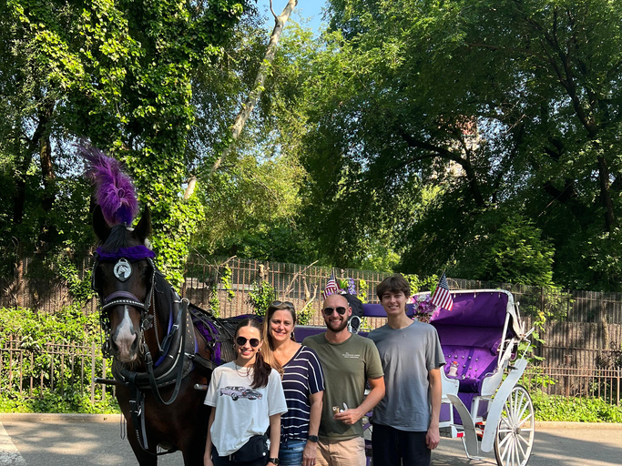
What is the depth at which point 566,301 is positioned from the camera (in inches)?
619

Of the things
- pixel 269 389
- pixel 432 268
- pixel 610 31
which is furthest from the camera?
pixel 432 268

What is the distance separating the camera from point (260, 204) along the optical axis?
19784 millimetres

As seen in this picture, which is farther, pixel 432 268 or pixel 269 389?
pixel 432 268

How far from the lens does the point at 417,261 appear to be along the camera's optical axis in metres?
24.3

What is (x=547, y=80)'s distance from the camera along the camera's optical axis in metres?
19.4

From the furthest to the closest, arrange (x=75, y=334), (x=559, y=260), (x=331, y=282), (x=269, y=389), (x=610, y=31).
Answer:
(x=559, y=260), (x=610, y=31), (x=75, y=334), (x=331, y=282), (x=269, y=389)

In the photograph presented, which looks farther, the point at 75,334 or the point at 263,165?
the point at 263,165

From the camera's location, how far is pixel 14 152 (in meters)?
15.4

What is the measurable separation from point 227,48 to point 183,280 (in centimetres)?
788

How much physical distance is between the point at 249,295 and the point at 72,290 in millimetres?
4673

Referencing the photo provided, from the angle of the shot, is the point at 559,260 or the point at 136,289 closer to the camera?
the point at 136,289

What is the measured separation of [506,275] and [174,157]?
31.1ft

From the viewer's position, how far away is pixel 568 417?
13.0 meters

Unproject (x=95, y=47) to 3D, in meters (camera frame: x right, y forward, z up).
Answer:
(-5.19, 14.15, 4.46)

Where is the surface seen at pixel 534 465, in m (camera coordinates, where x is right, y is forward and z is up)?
(3.11, 8.34, -3.25)

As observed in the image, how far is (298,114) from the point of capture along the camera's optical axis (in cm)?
2039

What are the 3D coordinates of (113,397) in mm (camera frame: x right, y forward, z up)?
(-3675, 10947, -3056)

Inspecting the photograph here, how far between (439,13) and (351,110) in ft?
16.6

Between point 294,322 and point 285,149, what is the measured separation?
17061 mm

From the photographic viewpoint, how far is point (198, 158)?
18.4 metres

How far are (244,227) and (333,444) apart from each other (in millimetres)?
21608

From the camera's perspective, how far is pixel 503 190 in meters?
21.3
